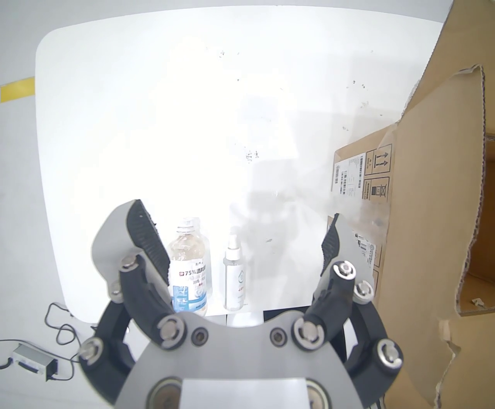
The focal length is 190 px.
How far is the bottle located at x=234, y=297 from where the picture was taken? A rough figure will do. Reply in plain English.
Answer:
The estimated depth of the bottle located at x=234, y=297 from the camera is 33 cm.
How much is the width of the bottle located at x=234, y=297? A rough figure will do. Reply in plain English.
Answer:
The bottle located at x=234, y=297 is approximately 4 cm in width.
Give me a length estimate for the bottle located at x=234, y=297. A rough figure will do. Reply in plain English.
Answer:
The overall length of the bottle located at x=234, y=297 works out to 14 cm.
